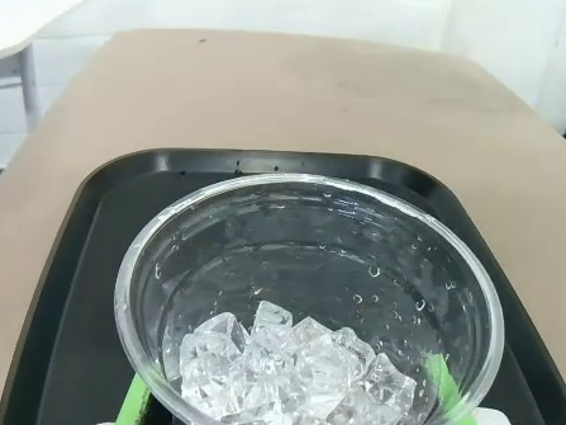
> Let me know how far beyond the surface at column 324, row 341 the surface at column 186, row 43 sits along the viewing direction. In cm, please. Format: JSON
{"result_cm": 45.9}
> Check: the iced cup seen at column 310, row 251 nearer than 20 cm to camera? Format: JSON
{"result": true}
> Quick one: depth of the surface at column 72, row 192? In cm, please. Format: JSON
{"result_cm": 29.7}
> From this vantage point, how far off is the surface at column 318, row 363? In cm, please. Format: JSON
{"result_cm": 12.5}
